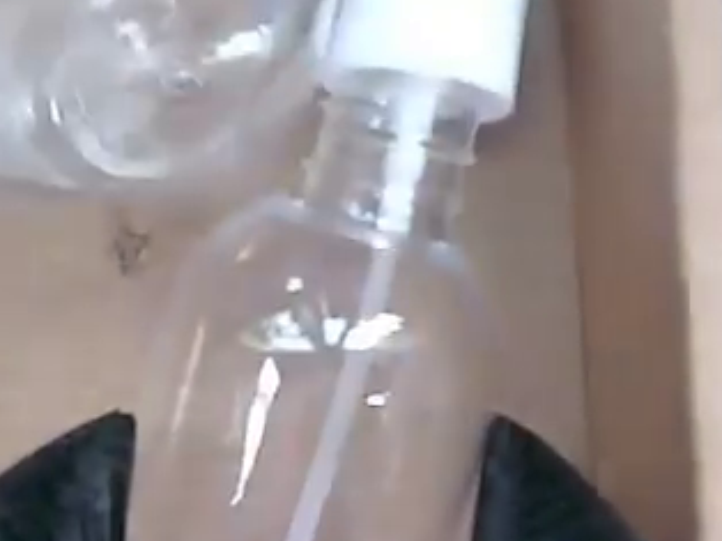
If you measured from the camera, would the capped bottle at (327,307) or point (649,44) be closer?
Point (649,44), I think.
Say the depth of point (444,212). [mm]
Roughly 132 mm.
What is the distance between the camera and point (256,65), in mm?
I'd say 138 mm.
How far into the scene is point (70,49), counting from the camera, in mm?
I'd estimate 137 mm.
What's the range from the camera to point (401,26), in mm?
Estimated at 124 mm.
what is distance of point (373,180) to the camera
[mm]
That's 128 mm.
